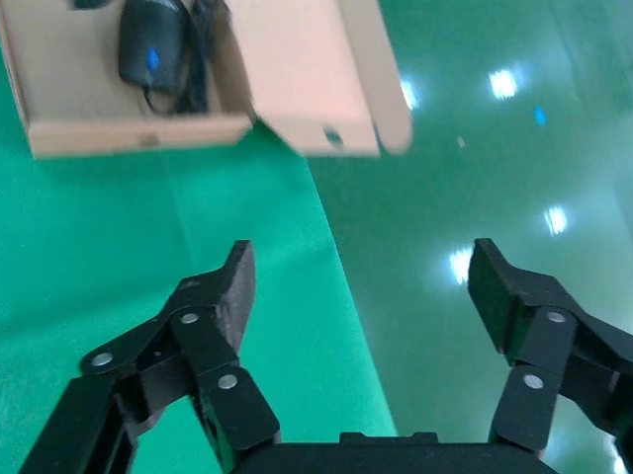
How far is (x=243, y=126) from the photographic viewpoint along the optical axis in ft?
1.400

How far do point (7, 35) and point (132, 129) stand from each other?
12.5cm

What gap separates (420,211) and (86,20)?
1.372 feet

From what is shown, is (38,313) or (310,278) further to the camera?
(310,278)

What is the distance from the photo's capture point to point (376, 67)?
0.554 m

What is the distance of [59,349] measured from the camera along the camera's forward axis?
0.340 metres

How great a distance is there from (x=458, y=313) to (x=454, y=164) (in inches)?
8.48

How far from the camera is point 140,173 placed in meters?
0.395

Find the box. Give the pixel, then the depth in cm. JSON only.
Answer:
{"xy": [138, 133], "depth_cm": 37.2}

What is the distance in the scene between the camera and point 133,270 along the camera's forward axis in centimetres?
37.6

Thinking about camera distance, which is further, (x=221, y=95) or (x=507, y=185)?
(x=507, y=185)

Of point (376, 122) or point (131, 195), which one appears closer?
point (131, 195)

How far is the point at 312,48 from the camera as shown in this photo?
0.506 m

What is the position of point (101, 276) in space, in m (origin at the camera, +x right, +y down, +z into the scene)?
(-0.177, 0.033, 0.363)

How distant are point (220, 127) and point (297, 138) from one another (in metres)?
0.095

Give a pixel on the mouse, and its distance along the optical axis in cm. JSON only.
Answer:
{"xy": [151, 44], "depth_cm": 39.8}

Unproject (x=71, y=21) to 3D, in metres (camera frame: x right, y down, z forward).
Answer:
(-0.216, -0.192, 0.392)

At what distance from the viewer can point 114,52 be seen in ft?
1.329

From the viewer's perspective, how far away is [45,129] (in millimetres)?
333
